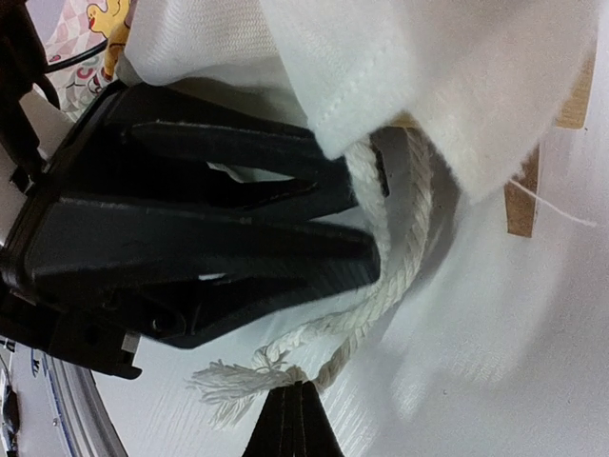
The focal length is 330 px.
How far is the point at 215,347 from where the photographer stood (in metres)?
0.170

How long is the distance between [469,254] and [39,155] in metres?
0.148

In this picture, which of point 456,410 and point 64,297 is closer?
point 64,297

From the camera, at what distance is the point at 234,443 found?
143 millimetres

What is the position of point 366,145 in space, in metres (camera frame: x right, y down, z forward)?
(0.015, -0.018, 0.068)

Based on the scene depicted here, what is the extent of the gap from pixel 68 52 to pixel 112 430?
0.306 m

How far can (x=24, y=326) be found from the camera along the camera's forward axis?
2.74 inches

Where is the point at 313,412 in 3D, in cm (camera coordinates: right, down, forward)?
(0.4, 4.6, 7.3)

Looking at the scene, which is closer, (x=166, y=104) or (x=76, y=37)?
(x=166, y=104)

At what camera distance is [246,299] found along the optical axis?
0.291 feet

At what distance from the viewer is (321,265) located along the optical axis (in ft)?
0.213

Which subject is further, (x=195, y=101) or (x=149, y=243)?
(x=195, y=101)

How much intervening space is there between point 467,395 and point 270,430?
2.83 inches

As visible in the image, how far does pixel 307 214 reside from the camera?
97mm

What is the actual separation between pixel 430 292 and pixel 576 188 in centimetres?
7.0

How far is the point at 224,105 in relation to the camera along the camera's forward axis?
0.085m

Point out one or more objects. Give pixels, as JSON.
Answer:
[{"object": "cord", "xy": [381, 286]}]

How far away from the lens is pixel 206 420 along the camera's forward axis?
15.8cm
